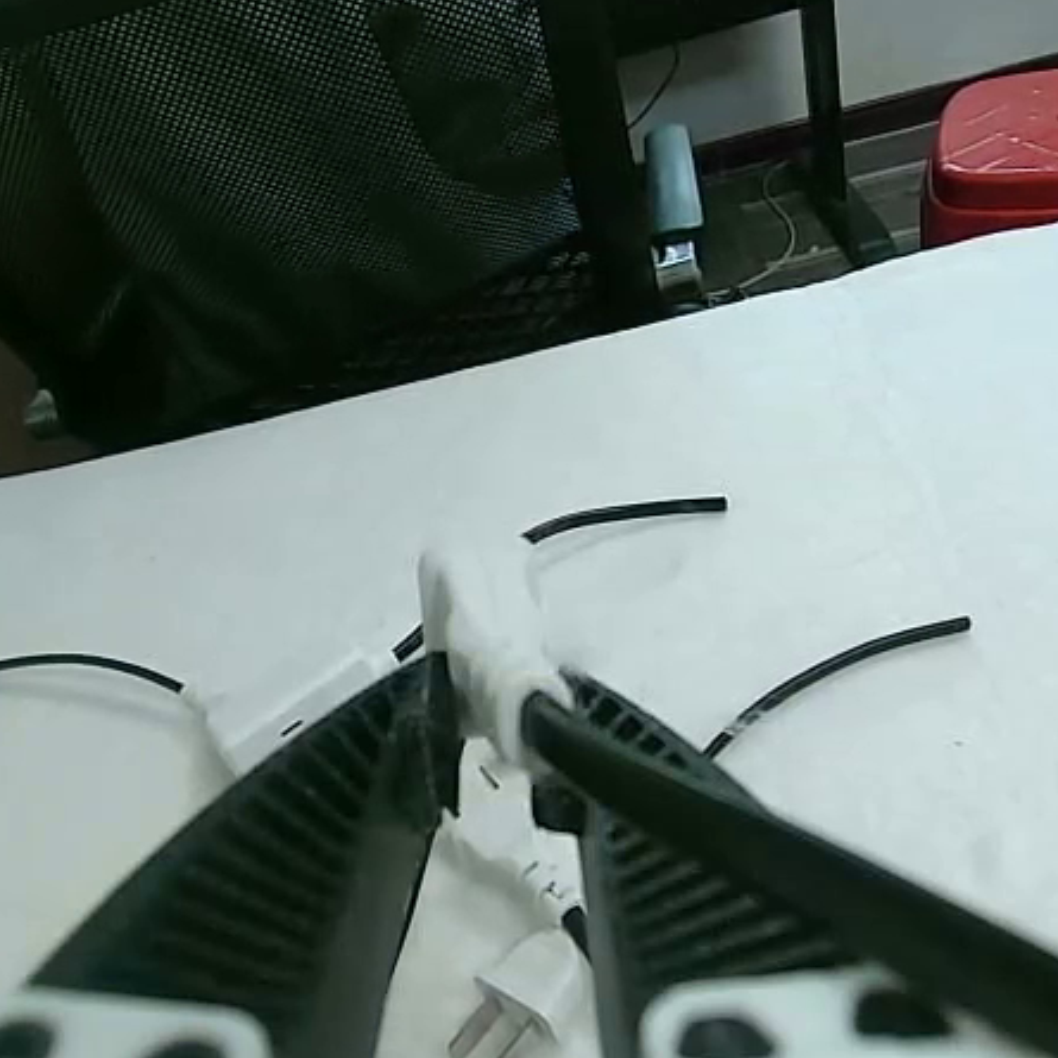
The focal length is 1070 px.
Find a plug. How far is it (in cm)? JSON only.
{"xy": [533, 987], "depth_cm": 23.9}
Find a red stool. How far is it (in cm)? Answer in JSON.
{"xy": [1047, 146], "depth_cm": 111.8}
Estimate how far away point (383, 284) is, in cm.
69.2
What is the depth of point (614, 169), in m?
0.646
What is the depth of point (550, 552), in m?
0.359
